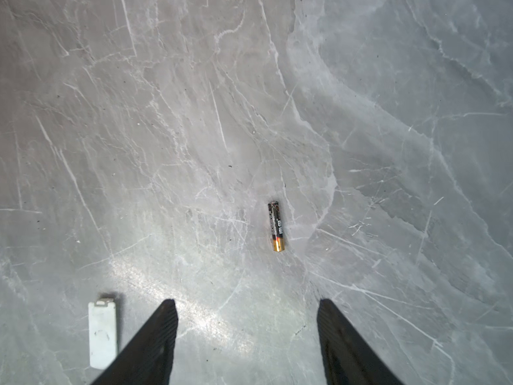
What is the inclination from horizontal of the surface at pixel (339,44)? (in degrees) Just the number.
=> 0
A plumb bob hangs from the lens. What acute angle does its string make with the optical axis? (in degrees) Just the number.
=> 1
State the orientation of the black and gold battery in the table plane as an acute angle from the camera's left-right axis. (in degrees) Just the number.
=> 83
